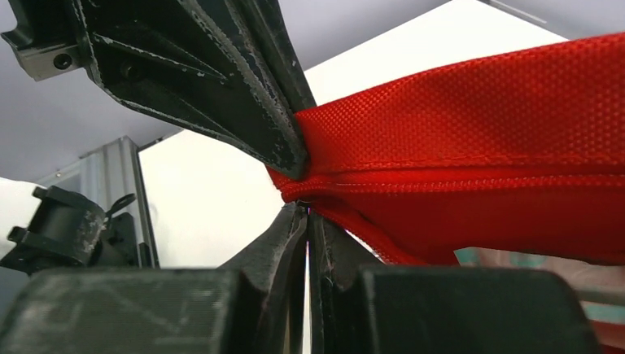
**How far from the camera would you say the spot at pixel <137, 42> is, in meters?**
0.111 meters.

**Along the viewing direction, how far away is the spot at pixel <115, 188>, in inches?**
22.1 inches.

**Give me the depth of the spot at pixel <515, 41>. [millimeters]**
572 millimeters.

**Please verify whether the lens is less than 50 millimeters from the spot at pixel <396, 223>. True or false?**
False.

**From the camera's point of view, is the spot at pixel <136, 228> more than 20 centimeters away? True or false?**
True.

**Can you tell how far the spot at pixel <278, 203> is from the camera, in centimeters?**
47.4 centimeters.

